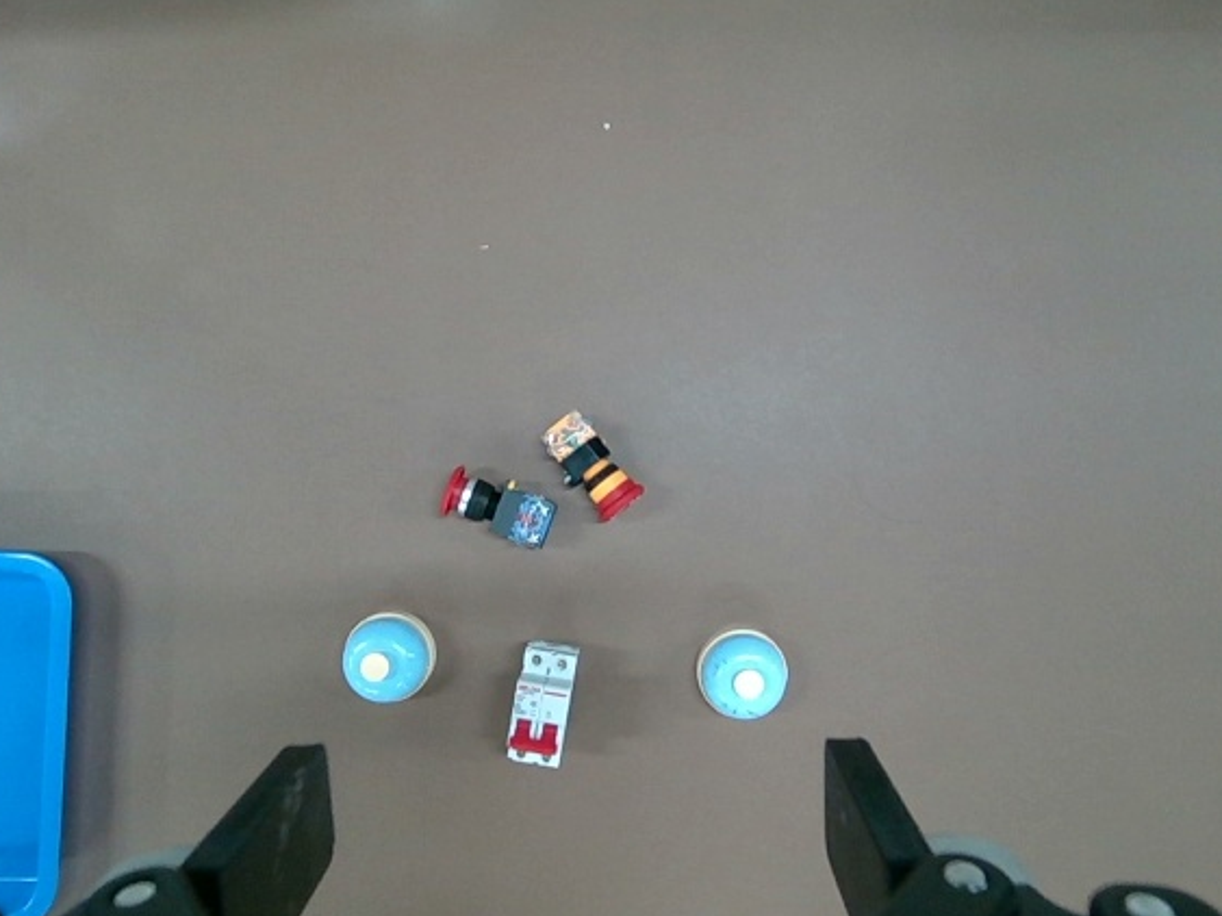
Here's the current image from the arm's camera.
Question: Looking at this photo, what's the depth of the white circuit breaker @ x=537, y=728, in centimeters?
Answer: 54.6cm

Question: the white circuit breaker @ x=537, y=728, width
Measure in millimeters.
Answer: 35mm

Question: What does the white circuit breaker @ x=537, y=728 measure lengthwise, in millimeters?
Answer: 77mm

